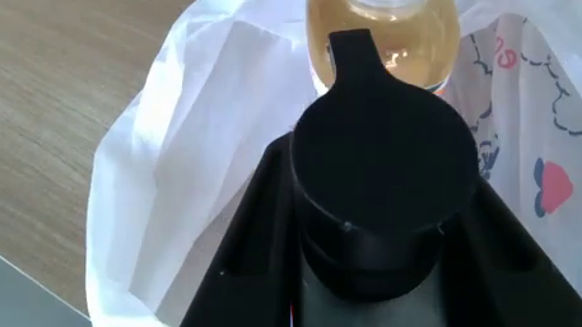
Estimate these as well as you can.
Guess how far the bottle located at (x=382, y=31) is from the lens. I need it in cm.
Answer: 16.0 cm.
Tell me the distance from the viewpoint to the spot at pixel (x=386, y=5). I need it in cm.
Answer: 15.2 cm.
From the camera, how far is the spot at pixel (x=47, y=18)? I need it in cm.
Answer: 36.4 cm.
